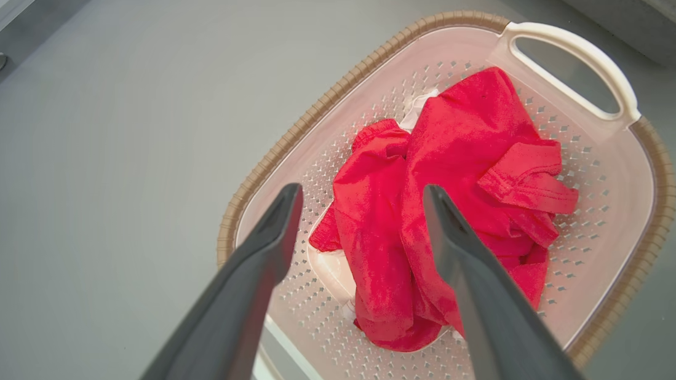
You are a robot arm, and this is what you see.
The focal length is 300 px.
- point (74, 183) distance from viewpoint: 0.418 m.
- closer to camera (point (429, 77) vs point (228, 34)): Point (429, 77).
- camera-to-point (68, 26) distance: 0.475 m.
